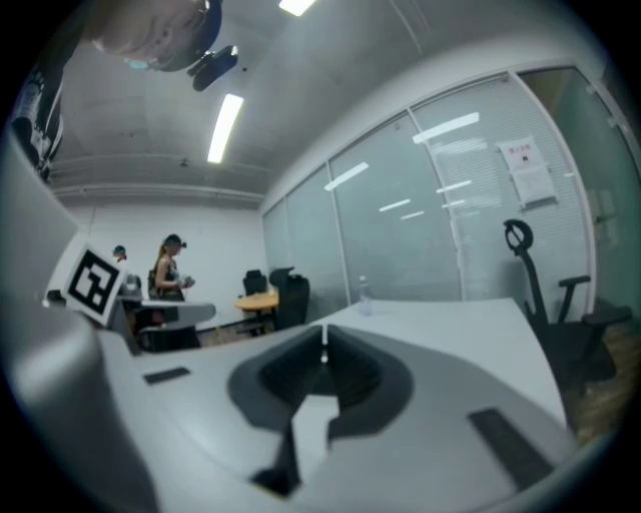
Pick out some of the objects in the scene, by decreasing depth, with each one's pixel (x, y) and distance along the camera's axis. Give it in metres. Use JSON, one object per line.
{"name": "black office chair", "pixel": [254, 282], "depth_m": 3.020}
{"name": "wooden table", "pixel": [264, 301], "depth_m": 1.667}
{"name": "ceiling light", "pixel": [363, 166], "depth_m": 1.408}
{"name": "clear plastic bottle", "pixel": [365, 306], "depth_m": 0.827}

